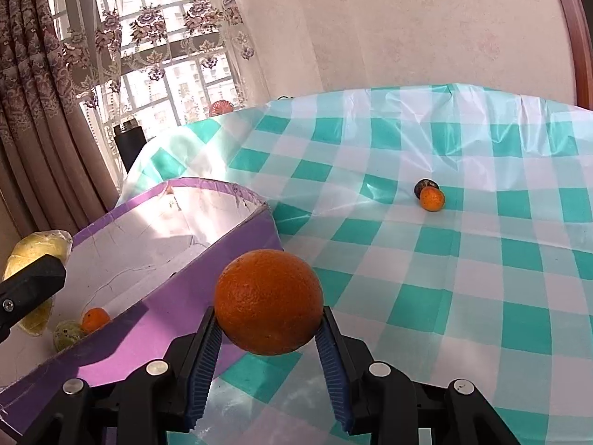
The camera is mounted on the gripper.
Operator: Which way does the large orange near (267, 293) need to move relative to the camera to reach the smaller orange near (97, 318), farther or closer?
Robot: farther
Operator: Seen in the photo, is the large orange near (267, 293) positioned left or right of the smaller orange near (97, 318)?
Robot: right
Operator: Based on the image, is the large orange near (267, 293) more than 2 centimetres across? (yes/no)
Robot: yes
